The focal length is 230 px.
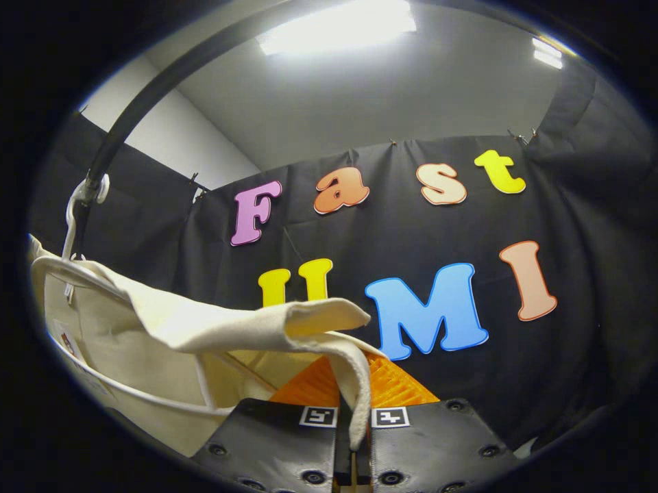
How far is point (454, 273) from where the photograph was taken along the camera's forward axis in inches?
22.69

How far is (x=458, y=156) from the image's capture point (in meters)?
0.763

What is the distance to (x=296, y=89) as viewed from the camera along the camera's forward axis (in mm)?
1631

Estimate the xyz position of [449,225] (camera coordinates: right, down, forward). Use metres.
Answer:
(0.400, -0.082, 0.649)

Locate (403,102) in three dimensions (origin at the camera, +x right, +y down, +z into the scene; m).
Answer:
(0.699, -1.703, 1.705)

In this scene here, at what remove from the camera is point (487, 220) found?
603 millimetres

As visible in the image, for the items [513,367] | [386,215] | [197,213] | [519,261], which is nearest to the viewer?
[513,367]

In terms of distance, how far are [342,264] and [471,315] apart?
451 millimetres

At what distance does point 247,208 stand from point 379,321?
2.701 feet

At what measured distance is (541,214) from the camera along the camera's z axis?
0.509 metres

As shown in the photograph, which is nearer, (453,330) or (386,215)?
(453,330)

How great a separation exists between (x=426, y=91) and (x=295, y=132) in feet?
5.011

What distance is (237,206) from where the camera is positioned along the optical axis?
3.414 feet

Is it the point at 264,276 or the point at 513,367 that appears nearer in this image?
the point at 513,367

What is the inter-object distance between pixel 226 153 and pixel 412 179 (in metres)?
2.351

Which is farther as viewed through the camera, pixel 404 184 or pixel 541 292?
pixel 404 184

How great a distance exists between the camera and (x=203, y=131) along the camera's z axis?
6.051ft

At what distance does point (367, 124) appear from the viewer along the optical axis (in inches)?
81.39

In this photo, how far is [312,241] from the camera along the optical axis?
80.6 centimetres

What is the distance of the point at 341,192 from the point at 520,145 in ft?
3.148

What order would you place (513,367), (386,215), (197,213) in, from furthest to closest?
(197,213) → (386,215) → (513,367)

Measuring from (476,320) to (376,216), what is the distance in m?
0.518

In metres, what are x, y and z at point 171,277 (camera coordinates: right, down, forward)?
(-0.809, 0.169, 0.898)
